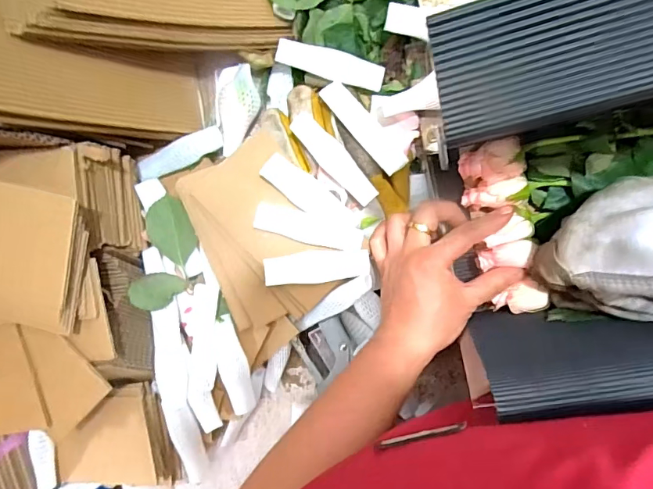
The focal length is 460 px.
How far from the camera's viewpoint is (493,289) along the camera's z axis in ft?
1.14

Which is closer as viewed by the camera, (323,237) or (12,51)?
(12,51)

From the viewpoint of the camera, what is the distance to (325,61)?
0.38 metres

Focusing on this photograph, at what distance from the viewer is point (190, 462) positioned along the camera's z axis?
0.44 meters

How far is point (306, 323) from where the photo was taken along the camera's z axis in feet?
1.35

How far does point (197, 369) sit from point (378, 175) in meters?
0.23

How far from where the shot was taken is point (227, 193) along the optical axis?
15.25 inches

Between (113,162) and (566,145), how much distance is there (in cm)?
36.5

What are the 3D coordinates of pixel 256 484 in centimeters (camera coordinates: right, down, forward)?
(-4.6, 16.0, 30.8)

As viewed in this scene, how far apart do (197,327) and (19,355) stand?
13.9 cm

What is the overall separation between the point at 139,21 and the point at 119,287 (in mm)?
211

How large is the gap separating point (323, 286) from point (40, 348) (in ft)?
0.76

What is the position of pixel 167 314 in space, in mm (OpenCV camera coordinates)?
(-140, 62, 419)

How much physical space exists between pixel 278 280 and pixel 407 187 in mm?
137

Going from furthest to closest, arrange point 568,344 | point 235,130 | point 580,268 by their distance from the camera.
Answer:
point 235,130 > point 568,344 > point 580,268

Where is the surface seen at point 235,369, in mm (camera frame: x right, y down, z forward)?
(-80, 111, 413)

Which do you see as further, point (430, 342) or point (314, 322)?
point (314, 322)

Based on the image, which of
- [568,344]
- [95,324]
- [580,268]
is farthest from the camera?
[95,324]

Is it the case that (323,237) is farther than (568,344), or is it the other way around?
(323,237)

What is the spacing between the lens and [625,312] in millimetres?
280

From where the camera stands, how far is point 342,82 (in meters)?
0.38

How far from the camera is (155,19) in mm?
333

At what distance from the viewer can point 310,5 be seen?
1.212 ft
